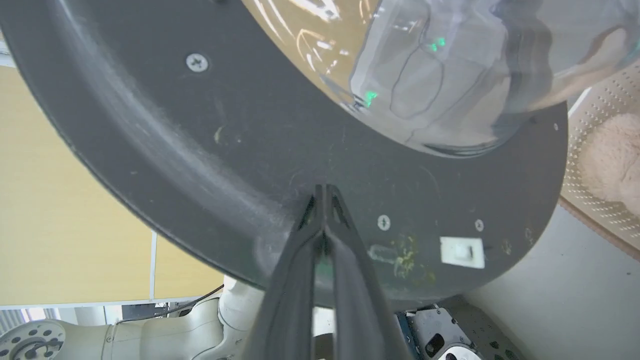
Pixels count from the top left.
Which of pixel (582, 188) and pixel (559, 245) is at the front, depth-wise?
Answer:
Pixel (582, 188)
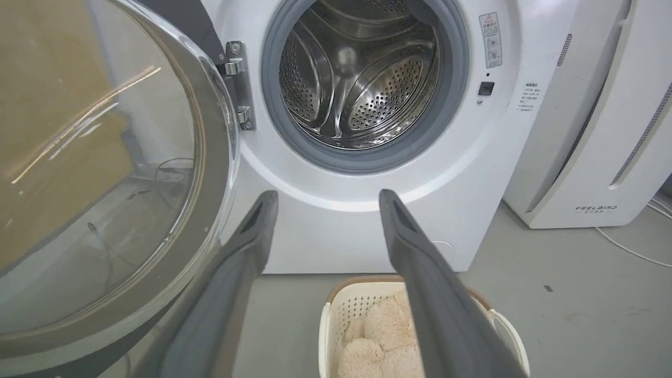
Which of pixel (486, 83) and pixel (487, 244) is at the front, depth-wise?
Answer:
Pixel (486, 83)
